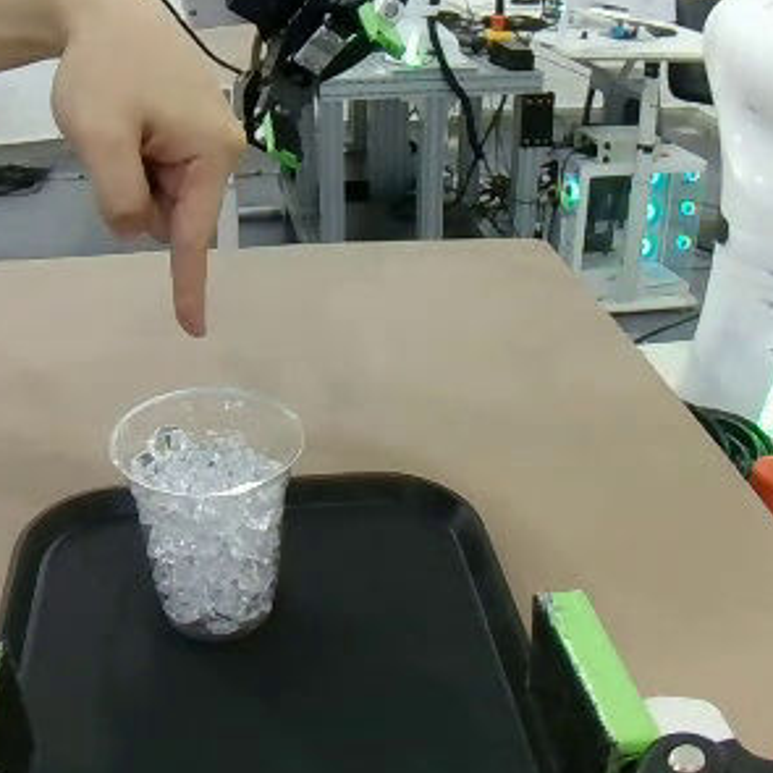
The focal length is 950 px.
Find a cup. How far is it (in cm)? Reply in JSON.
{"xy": [208, 509], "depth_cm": 41.2}
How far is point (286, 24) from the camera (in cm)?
55.7
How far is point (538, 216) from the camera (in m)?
2.700
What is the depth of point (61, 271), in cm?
88.0
